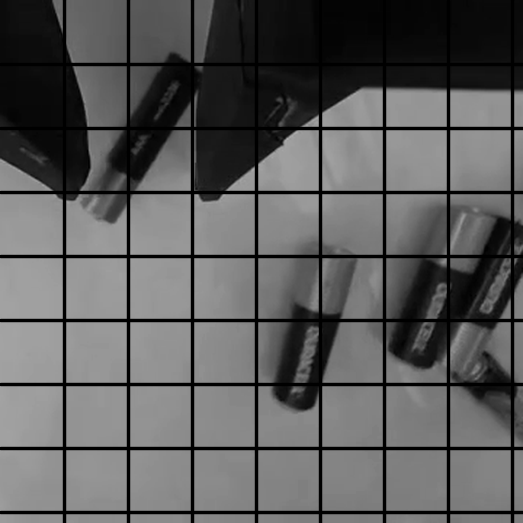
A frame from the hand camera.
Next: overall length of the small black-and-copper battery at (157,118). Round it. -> ~4cm
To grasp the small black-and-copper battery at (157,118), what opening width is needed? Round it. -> ~1cm
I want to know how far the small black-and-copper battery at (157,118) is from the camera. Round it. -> ~11cm
